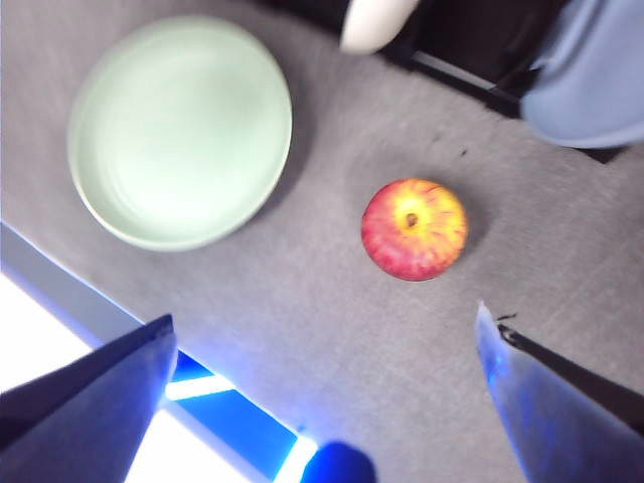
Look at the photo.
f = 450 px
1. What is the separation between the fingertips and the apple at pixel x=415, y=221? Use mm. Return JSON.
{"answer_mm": 180}
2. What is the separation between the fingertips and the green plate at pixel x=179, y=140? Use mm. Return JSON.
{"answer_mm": 310}
